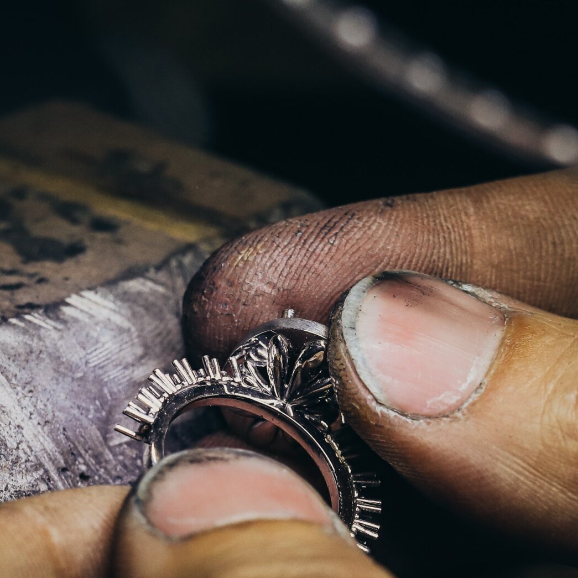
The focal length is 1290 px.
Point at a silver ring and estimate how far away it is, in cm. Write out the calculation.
Position in the image: (274, 398)
Opposite edges: (155, 370), (378, 480)
Size in pixels = √((378 - 155)² + (480 - 370)²) = 249 px
Actual size ≈ 2.2 cm
Depth = focal length · actual size / size in pixels = 1290 · 2.2 / 249 = 11.4 cm
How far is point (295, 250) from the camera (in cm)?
11.8
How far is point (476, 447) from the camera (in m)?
0.103
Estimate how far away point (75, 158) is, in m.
0.158
